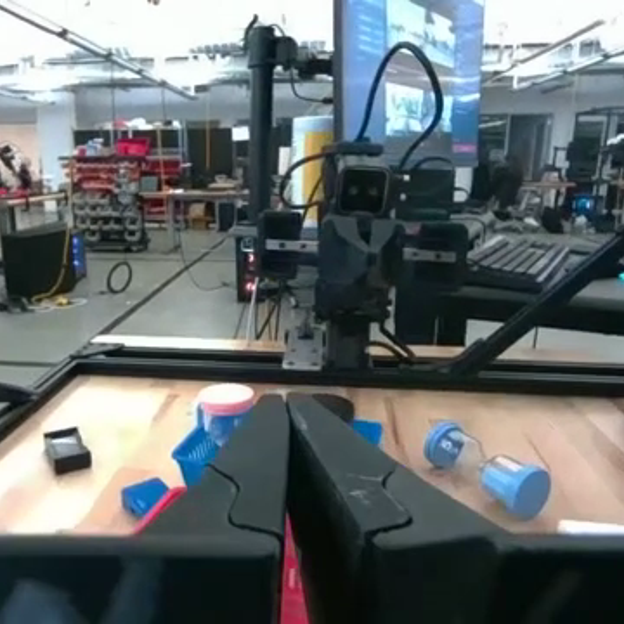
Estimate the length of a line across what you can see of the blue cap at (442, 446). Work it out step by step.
Real size ≈ 4.1 cm
Edge pixels: (442, 422), (442, 467)
Apparent size = 467 - 422 = 45 px
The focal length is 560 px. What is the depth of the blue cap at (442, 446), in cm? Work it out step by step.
Depth = focal length * real size / apparent size = 560 * 4.1 / 45 = 51.0 cm
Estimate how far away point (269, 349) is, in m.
0.832
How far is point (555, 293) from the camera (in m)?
0.658
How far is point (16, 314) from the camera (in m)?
4.209
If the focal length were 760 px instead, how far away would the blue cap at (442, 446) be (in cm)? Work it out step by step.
Depth = focal length * real size / apparent size = 760 * 4.1 / 45 = 69.2 cm
